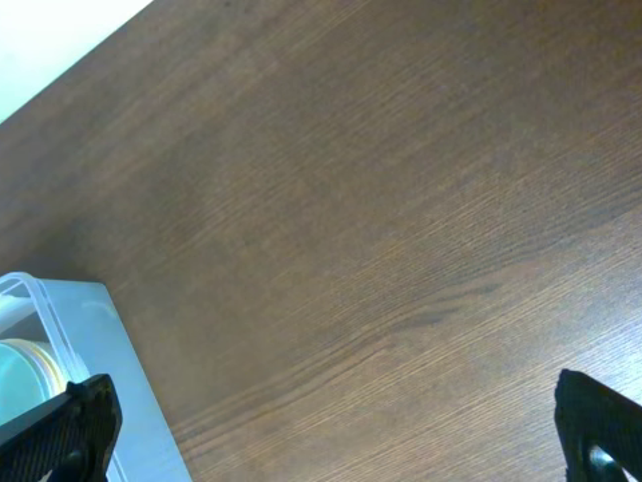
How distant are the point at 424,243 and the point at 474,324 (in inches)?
3.08

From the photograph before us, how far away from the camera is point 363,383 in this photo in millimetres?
374

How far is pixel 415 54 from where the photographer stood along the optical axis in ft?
1.25

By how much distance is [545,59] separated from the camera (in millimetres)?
355

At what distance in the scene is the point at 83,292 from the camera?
0.41 m

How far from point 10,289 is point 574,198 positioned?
18.58 inches

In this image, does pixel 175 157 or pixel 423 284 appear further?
pixel 175 157

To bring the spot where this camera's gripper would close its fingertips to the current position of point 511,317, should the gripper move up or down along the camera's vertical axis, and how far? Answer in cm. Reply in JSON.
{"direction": "down", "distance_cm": 2.8}

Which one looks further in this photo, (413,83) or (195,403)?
(195,403)

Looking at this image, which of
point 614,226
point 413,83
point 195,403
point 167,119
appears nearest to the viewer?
point 614,226

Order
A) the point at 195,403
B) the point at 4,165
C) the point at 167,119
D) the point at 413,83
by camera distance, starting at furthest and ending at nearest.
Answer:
the point at 4,165, the point at 167,119, the point at 195,403, the point at 413,83

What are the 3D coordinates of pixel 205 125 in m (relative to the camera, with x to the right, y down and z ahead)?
(-0.113, -0.114, 0.426)

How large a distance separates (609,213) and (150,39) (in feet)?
1.50

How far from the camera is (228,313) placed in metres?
0.41

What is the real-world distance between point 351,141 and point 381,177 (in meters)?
0.04

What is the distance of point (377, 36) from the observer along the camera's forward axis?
1.281ft

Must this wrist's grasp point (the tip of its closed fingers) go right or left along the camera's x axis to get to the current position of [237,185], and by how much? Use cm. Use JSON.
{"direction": "left", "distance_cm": 8.0}

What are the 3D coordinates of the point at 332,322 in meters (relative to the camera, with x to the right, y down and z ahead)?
(0.010, 0.071, 0.383)

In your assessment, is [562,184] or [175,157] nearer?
[562,184]

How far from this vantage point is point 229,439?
39.9cm

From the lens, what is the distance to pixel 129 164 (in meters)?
0.44

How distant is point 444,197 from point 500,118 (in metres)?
0.08

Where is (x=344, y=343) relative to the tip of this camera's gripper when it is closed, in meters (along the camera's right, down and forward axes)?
(0.020, 0.055, 0.285)

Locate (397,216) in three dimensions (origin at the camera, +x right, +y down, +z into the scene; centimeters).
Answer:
(6.7, -2.1, 37.6)

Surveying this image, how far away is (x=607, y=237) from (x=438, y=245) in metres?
0.13

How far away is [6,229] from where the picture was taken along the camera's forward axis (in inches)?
18.76

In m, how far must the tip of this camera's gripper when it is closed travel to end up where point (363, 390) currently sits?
0.30
